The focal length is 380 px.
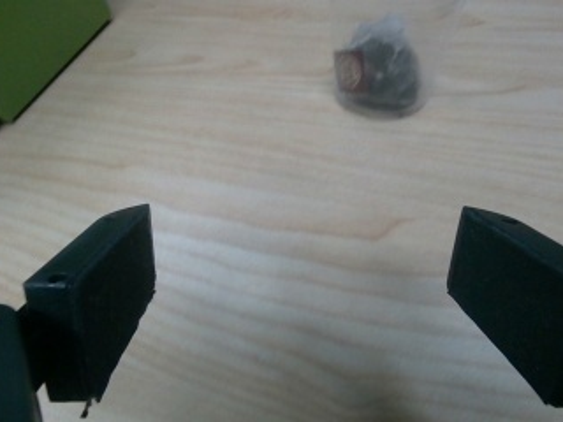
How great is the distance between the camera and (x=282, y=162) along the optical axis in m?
0.181

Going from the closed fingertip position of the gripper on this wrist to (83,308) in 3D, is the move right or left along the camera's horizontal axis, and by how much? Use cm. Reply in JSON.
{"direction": "left", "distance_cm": 3.7}

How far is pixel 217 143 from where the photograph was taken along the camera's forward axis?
193 millimetres

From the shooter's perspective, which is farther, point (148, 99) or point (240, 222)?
point (148, 99)

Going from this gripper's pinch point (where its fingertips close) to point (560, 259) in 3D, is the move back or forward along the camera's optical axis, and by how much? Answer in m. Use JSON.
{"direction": "back", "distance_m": 0.042}

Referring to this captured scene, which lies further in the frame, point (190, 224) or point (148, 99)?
point (148, 99)

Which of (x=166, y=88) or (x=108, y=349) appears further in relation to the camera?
(x=166, y=88)

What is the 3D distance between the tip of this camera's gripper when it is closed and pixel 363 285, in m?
0.045

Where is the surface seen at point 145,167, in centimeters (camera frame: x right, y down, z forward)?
(-6.8, -2.1, 18.6)

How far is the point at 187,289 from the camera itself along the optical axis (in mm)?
146

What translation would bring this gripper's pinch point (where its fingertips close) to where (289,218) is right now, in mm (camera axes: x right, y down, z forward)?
(0, -3, 49)

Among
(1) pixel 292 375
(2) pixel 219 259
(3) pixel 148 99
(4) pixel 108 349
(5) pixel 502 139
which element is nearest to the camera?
(4) pixel 108 349

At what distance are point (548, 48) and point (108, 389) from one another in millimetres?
271

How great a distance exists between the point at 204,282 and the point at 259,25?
0.620 ft

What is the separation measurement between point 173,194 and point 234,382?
0.290 ft

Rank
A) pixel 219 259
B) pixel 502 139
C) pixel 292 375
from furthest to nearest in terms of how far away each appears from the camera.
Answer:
pixel 502 139 > pixel 219 259 > pixel 292 375

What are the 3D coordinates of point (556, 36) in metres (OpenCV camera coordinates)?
(0.156, -0.100, 0.224)

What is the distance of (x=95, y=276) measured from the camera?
6.6 centimetres

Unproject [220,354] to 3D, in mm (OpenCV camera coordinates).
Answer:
(-21, 50, 131)

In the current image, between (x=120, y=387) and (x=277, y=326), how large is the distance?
0.057 meters

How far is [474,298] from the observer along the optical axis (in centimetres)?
8.8

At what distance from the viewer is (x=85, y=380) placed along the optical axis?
0.210ft

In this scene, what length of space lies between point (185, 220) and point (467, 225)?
11.3 cm

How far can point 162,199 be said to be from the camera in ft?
0.569

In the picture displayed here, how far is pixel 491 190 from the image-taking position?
16.3 cm

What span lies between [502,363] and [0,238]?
206mm

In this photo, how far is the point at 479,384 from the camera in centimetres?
12.1
